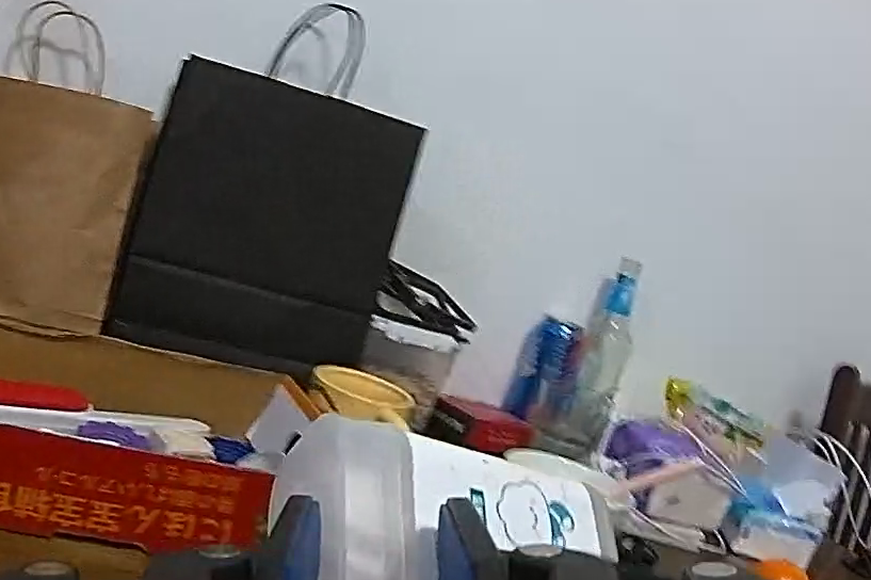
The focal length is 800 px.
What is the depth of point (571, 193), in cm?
96.5
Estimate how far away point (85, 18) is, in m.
0.759
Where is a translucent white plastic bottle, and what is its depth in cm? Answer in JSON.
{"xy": [388, 550], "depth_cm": 14.7}
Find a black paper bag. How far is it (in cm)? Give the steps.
Position in the image: (272, 229)
Edges: (134, 190), (389, 264)
Size in the image = √((389 - 134)² + (264 - 190)²) = 266 px
True size ≈ 26.4 cm
Depth = focal length × true size / size in the image = 800 × 26.4 / 266 = 79.4 cm
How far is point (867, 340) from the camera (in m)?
1.176
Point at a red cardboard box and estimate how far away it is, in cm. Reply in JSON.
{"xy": [47, 484], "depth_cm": 42.2}
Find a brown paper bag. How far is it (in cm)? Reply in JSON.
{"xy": [27, 219], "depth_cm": 73.2}
